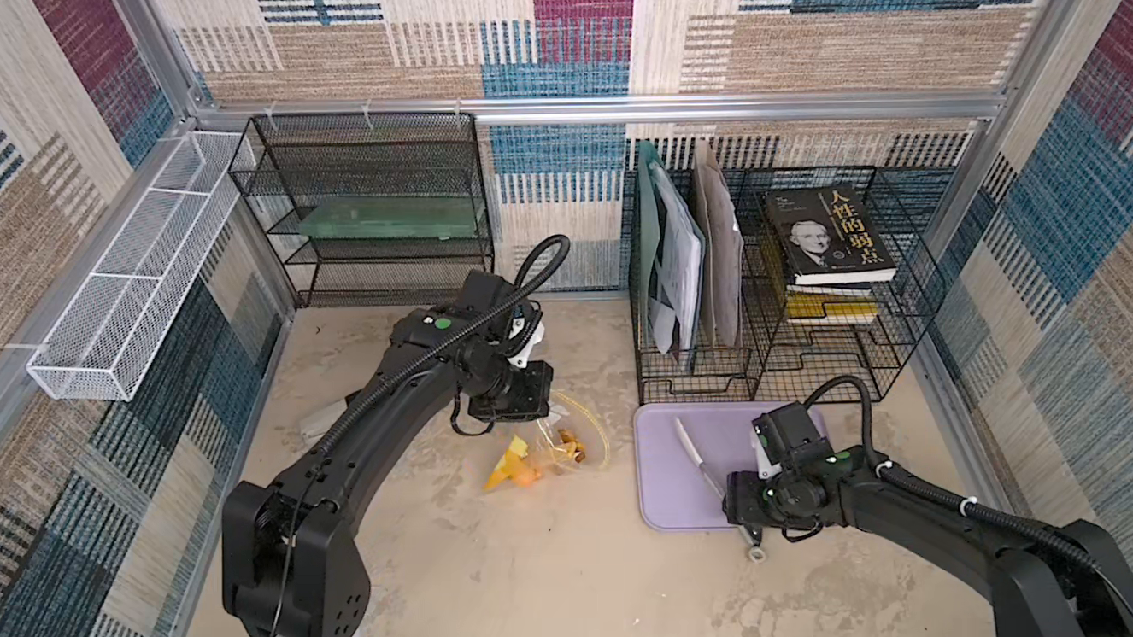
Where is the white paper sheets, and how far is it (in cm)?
(685, 259), 90.3 cm
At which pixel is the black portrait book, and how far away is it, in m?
(824, 236), 0.996 m
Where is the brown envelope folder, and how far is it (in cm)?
(719, 190), 94.2 cm
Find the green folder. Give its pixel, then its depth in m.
(648, 173), 1.007 m
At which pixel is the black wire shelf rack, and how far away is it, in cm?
(354, 202), 108.4 cm
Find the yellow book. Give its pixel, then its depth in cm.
(821, 304), 92.2 cm
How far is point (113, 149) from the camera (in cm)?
80.1
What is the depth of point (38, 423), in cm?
68.8
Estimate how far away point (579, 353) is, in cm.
115.7
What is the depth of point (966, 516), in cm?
53.1
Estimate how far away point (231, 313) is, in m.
1.074
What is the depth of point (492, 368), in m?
0.703
